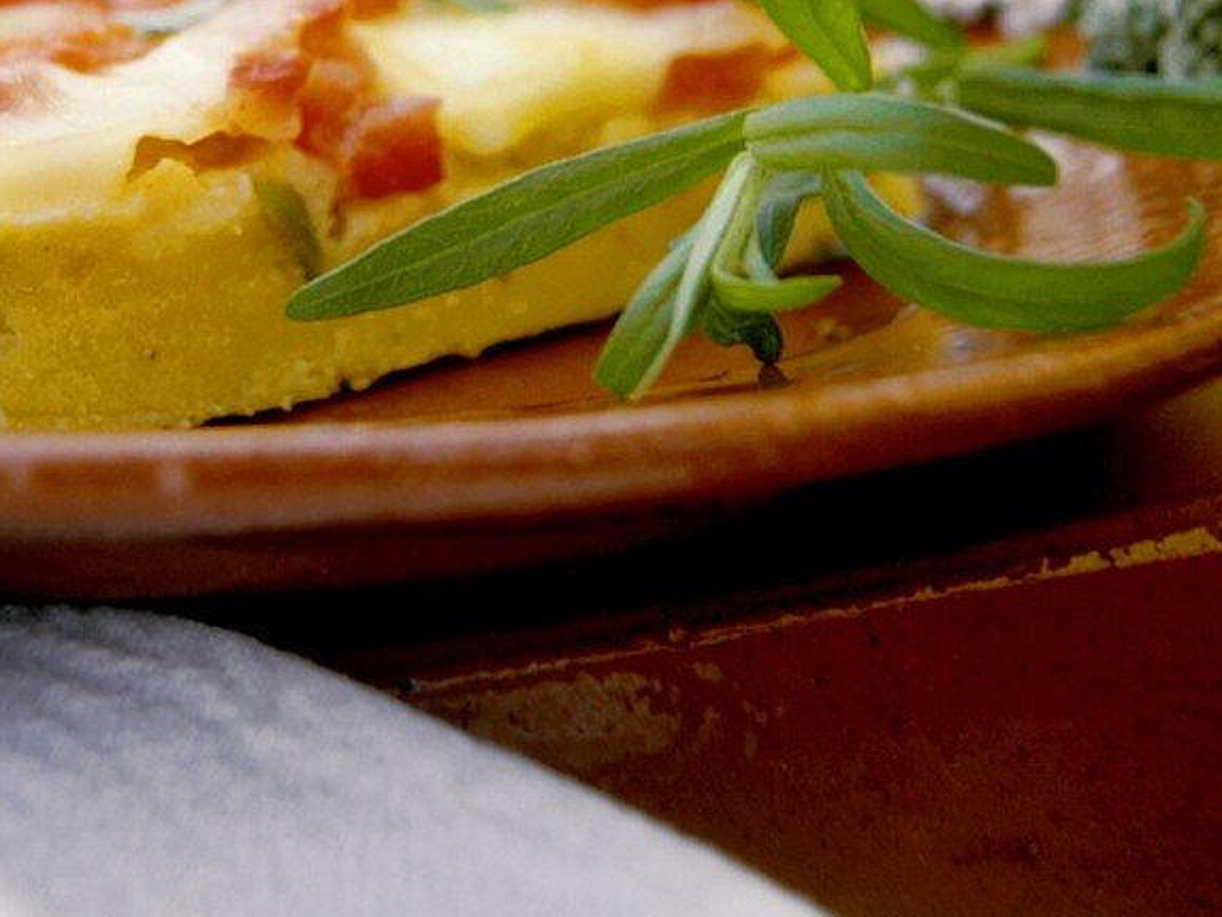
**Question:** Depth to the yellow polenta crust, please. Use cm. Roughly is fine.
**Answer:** about 35 centimeters

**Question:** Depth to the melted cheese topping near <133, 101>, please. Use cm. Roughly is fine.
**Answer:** about 37 centimeters

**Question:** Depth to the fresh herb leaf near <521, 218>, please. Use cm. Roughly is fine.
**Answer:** about 33 centimeters

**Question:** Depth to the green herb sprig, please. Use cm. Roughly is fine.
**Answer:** about 33 centimeters

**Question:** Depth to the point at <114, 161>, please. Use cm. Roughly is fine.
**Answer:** about 36 centimeters

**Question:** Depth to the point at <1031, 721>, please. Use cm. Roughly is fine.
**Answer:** about 32 centimeters

